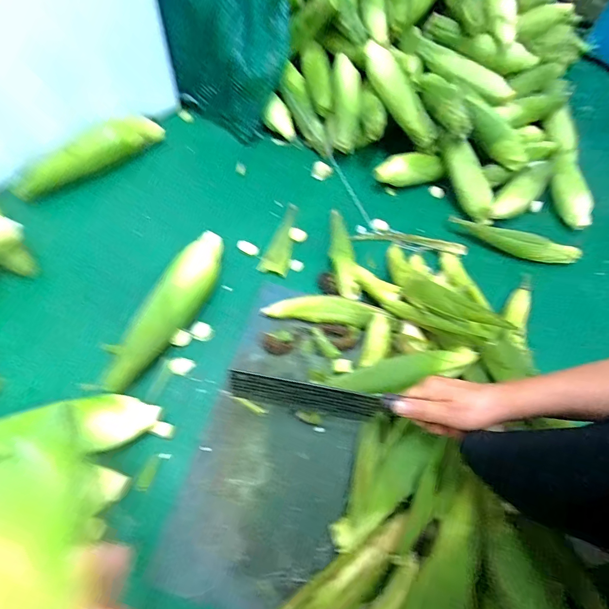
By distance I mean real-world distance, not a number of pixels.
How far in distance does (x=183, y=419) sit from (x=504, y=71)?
959 mm

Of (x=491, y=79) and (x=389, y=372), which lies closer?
(x=389, y=372)

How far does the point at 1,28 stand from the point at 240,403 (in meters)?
0.80

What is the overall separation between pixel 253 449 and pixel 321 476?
3.91 inches

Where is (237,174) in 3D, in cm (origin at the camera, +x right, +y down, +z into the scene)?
(-14.2, -27.7, 76.8)

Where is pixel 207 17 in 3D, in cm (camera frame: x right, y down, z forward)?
(-18.8, -55.8, 70.3)

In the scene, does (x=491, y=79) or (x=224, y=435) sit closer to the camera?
(x=224, y=435)

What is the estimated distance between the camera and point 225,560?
0.44 meters

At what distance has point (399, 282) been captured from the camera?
604 millimetres

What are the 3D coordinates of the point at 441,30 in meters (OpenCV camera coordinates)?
(0.282, -0.562, 0.741)

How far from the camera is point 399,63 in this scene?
0.73 meters

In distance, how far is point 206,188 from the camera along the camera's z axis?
0.75 m

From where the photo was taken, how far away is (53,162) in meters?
0.69

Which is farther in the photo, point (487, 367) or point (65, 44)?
point (65, 44)

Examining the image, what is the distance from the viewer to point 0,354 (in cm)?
54.4

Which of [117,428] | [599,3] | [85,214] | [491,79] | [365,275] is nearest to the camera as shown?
[117,428]

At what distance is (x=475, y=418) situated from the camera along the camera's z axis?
1.272ft

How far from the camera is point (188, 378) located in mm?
550

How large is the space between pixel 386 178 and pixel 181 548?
0.72 meters

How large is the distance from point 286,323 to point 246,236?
19.8 centimetres

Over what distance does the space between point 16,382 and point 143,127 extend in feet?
1.76

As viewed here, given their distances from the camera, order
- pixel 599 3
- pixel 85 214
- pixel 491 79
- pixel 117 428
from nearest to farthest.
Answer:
1. pixel 117 428
2. pixel 85 214
3. pixel 491 79
4. pixel 599 3

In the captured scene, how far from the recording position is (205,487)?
0.47m
